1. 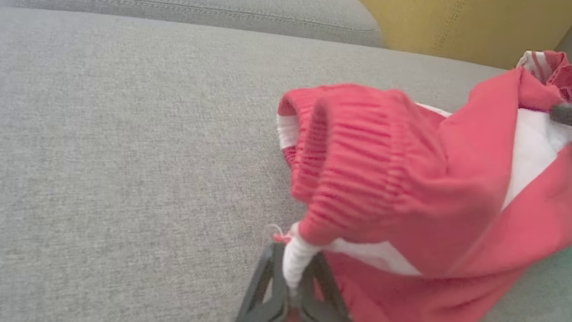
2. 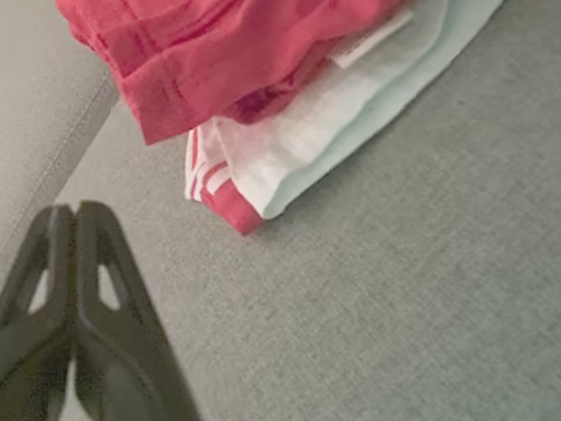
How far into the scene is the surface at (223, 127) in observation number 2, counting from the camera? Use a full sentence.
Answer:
The depth at the surface at (223, 127) in observation number 2 is 27.5 centimetres.
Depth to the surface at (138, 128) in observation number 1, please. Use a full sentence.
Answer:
The surface at (138, 128) in observation number 1 is at a depth of 20.1 centimetres.
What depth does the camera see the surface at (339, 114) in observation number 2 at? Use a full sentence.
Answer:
Looking through the camera, the surface at (339, 114) in observation number 2 is about 23.2 centimetres away.
